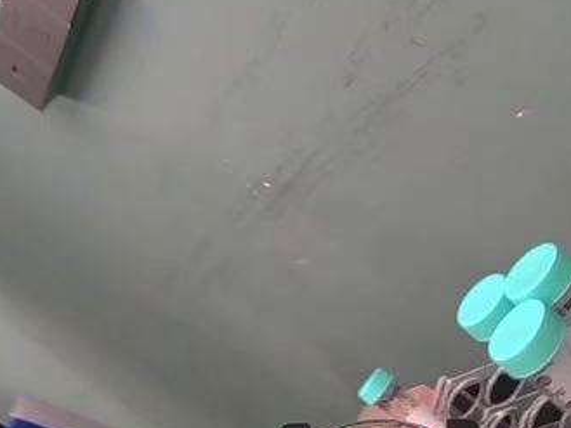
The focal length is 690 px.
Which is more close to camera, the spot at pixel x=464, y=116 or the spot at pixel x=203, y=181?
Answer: The nearer one is the spot at pixel x=464, y=116.
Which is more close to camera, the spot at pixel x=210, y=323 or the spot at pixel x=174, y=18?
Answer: The nearer one is the spot at pixel x=174, y=18.
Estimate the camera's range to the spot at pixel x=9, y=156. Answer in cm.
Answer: It's roughly 110.2 cm from the lens.
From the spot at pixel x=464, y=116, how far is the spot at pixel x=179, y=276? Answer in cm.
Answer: Looks like 60.2 cm.
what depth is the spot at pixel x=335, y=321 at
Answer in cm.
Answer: It's about 105.9 cm away.
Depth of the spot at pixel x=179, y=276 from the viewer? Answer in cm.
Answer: The depth is 114.2 cm.
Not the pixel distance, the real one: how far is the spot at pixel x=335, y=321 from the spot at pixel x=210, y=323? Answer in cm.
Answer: 25.7 cm or so.
